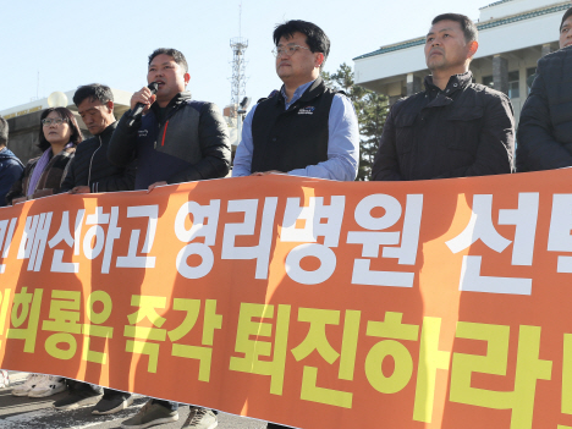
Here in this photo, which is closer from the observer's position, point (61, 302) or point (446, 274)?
point (446, 274)

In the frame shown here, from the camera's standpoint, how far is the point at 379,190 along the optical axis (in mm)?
3042

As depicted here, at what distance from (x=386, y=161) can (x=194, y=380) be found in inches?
63.1

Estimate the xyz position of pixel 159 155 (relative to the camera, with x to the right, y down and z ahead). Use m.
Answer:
(-0.85, -0.39, 4.50)

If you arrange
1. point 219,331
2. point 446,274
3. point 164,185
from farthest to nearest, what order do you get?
point 164,185, point 219,331, point 446,274

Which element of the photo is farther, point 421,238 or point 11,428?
point 11,428

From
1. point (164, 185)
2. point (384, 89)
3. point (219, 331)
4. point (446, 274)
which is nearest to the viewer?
point (446, 274)

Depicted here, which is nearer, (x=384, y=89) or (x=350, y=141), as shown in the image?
(x=350, y=141)

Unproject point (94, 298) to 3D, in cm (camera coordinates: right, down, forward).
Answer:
(-111, 49, 390)

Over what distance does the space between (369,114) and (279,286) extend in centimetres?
4207

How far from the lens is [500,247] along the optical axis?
8.63 ft

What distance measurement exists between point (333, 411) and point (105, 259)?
175cm

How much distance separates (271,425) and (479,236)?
5.26 feet

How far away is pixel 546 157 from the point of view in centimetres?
316

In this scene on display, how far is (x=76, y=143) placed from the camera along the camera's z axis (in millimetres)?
5819

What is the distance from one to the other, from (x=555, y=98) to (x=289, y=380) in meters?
1.86

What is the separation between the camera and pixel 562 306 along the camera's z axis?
8.00 feet

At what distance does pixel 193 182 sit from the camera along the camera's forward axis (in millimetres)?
3725

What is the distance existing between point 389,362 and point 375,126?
42396mm

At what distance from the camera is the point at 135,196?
13.0 ft

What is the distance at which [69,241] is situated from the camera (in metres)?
4.18

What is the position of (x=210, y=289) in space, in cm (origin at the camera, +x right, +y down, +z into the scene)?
(-38, 38, 341)

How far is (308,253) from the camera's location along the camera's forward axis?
311cm
